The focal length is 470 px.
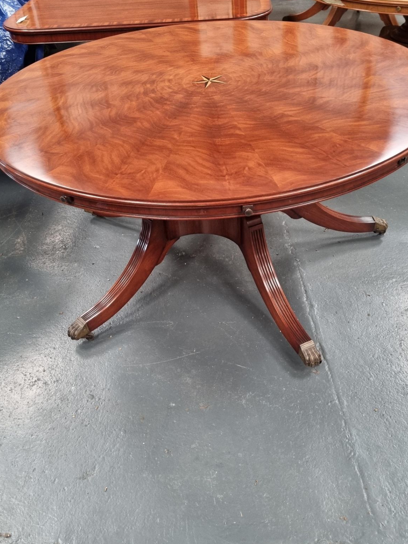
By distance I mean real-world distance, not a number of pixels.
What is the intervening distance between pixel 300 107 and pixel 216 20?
794mm

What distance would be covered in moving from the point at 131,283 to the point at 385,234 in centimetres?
96

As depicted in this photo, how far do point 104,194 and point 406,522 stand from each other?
920 millimetres

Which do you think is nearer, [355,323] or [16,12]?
[355,323]

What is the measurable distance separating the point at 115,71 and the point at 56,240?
0.79 meters

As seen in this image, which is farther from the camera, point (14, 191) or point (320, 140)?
point (14, 191)

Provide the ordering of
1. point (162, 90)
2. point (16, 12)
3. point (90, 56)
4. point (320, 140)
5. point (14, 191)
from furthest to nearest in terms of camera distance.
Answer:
point (14, 191), point (16, 12), point (90, 56), point (162, 90), point (320, 140)

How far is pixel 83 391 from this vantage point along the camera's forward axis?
1.33 meters

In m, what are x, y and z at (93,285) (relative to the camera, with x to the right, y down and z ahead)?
(-0.38, 0.05, 1.65)

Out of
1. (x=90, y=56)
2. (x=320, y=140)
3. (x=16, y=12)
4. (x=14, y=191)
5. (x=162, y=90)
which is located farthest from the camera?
(x=14, y=191)

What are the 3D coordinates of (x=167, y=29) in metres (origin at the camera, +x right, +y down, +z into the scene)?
(-0.12, -0.83, 1.59)

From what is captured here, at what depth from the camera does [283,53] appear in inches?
52.1

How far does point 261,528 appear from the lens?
3.38 ft

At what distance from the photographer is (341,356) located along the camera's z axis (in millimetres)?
1359

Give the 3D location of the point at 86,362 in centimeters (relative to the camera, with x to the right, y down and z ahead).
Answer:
(-35, 27, 141)

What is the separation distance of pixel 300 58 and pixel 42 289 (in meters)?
1.11

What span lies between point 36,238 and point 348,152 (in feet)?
4.53

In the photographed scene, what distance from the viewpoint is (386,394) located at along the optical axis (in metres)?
1.26

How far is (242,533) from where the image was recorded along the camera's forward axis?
40.4 inches

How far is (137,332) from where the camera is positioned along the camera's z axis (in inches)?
58.2

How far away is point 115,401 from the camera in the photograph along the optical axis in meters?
1.30

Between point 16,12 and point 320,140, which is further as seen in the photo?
point 16,12

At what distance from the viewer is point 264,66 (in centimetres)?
125
